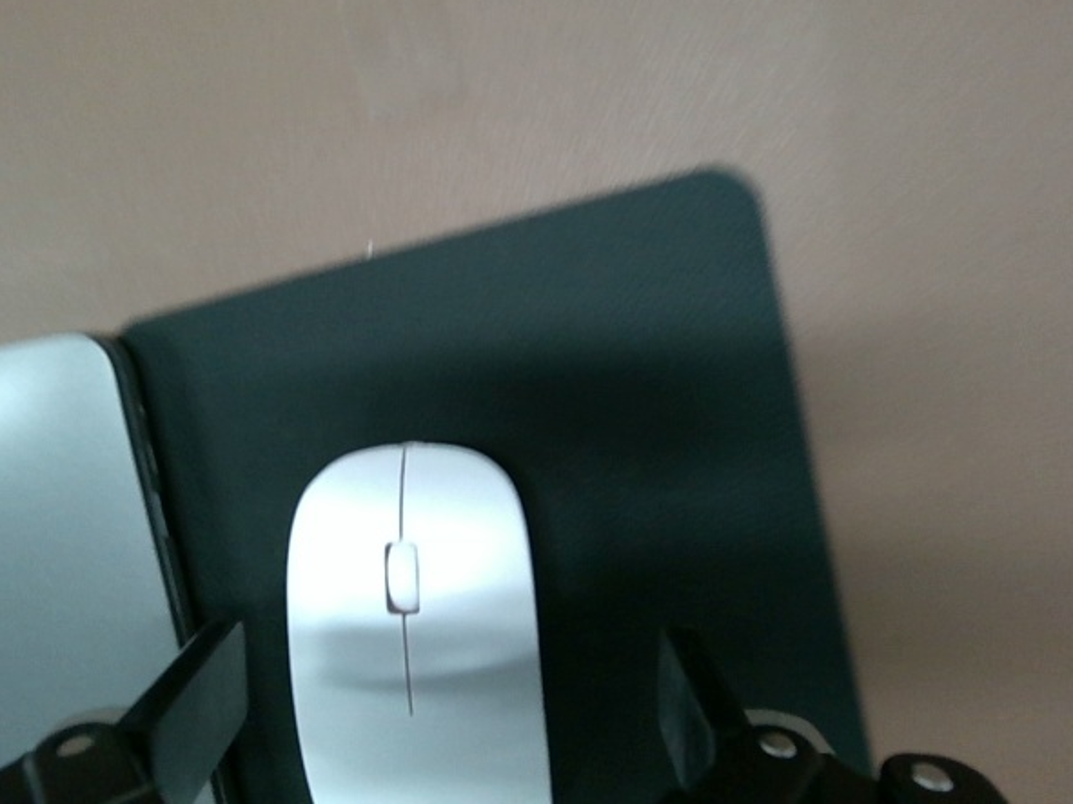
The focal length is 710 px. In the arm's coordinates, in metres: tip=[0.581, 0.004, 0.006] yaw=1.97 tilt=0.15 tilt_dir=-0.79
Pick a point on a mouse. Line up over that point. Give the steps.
Mouse: pixel (411, 630)
Spot straight below the gripper: (453, 642)
Error right in the image ≈ -0.007 m
Error up in the image ≈ 0.008 m
Image right, in the arm's axes = (cos(yaw), sin(yaw)) = (cos(1.97), sin(1.97)) = (-0.389, 0.921)
Image up, in the arm's axes = (-sin(yaw), cos(yaw)) = (-0.921, -0.389)
Move = error right × image right + error up × image up = -0.007 × (-0.389, 0.921) + 0.008 × (-0.921, -0.389) = (-0.005, -0.010) m
Target = tip + move = (0.581, 0.004) + (-0.005, -0.010) = (0.576, -0.006) m
Distance to move = √((-0.005)² + (-0.010)²) = 0.011 m
Lined up before the move (within 0.02 m)? 0.011 < 0.02, so yes
